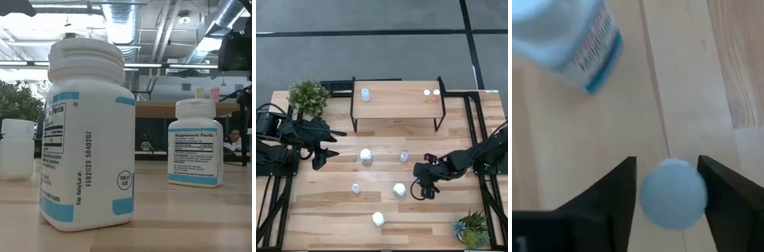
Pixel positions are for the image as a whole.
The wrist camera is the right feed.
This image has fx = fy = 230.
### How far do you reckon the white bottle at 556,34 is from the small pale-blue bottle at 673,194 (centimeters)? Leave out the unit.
8.1

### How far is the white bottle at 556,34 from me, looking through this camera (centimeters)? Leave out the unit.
9.6

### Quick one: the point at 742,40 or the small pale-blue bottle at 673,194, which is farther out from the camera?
point at 742,40

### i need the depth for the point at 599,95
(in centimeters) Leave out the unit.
16.1

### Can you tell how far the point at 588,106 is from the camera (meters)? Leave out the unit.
0.161

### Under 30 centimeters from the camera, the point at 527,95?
Yes

